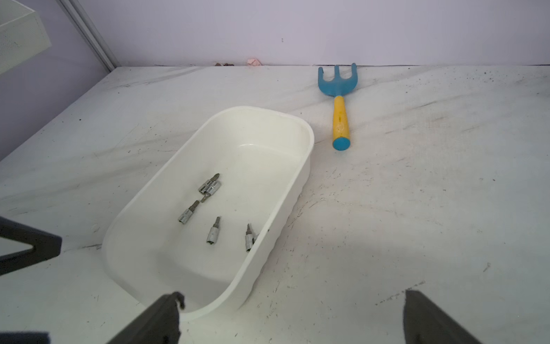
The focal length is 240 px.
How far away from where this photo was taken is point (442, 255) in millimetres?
234

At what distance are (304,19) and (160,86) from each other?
37.1 cm

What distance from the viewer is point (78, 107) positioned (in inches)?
23.64

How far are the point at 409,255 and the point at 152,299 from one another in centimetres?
24.8

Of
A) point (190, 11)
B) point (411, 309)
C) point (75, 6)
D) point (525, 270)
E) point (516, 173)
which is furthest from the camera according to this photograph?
point (75, 6)

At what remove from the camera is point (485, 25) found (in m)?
0.361

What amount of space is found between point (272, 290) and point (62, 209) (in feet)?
1.196

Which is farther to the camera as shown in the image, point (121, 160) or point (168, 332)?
point (121, 160)

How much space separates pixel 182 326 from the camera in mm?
247

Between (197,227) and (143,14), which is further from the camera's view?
(143,14)

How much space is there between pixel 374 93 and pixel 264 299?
1.178 feet

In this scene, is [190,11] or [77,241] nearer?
[77,241]

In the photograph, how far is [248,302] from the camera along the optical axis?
0.810ft

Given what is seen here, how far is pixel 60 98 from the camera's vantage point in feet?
2.065

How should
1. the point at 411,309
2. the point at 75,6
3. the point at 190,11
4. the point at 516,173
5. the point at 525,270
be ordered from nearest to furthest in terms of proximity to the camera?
the point at 411,309 < the point at 525,270 < the point at 516,173 < the point at 190,11 < the point at 75,6

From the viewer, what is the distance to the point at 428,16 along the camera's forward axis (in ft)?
1.241

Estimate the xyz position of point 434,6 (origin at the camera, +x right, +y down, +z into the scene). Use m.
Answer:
(0.260, -0.250, 0.366)

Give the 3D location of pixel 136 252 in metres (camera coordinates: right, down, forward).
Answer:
(-0.158, 0.087, 0.281)

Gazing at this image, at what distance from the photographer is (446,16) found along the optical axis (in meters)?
0.370

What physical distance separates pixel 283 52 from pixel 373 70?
0.193 m

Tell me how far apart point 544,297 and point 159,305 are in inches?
12.16

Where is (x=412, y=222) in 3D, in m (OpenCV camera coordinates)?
(0.159, 0.054, 0.261)

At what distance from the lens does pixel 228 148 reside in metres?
0.379
